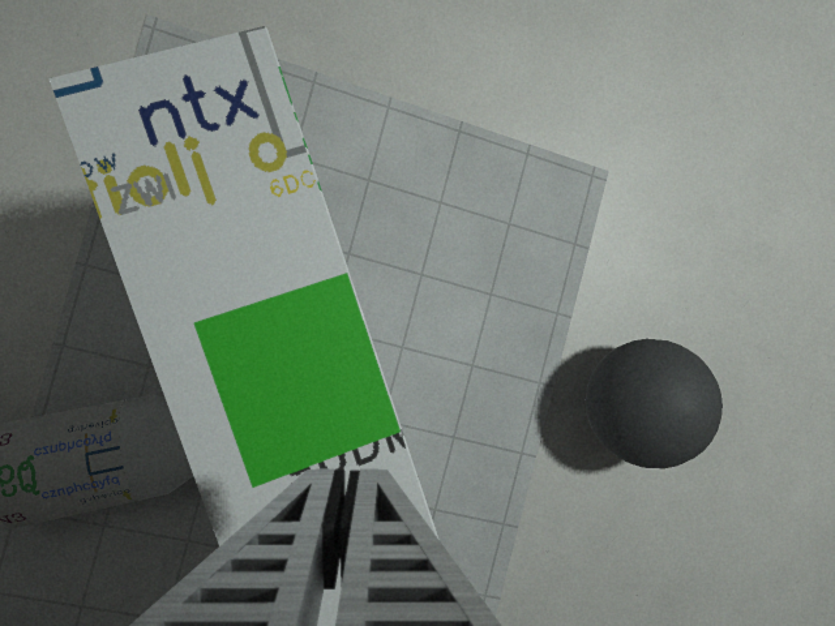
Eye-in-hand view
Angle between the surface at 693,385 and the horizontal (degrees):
24
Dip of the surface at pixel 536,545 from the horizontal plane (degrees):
0
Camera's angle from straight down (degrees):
12
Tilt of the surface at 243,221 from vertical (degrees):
90
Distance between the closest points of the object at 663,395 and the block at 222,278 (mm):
110
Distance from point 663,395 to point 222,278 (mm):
228
